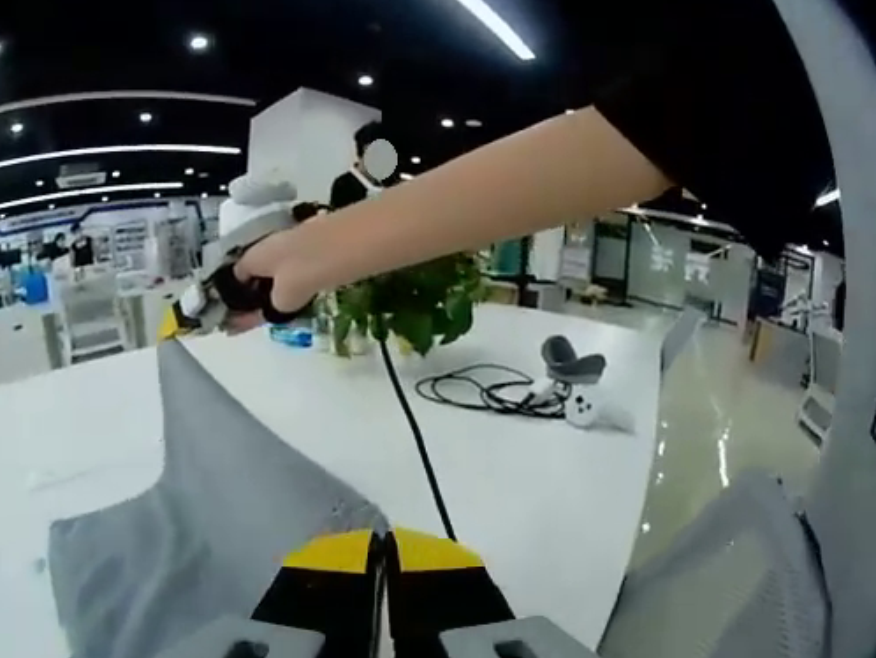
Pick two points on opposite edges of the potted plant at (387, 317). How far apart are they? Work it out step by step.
Physical size ≈ 33.9 cm
Opposite edges: (332, 333), (485, 291)
Apparent size = √((485 - 332)² + (333 - 291)²) = 159 px
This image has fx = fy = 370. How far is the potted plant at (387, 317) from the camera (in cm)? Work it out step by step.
Depth = focal length × physical size / apparent size = 370 × 33.9 / 159 = 78.9 cm
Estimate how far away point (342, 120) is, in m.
3.125
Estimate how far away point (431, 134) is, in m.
4.207
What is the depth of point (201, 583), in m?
0.257
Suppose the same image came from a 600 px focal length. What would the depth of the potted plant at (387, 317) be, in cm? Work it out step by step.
Depth = focal length × physical size / apparent size = 600 × 33.9 / 159 = 127.9 cm
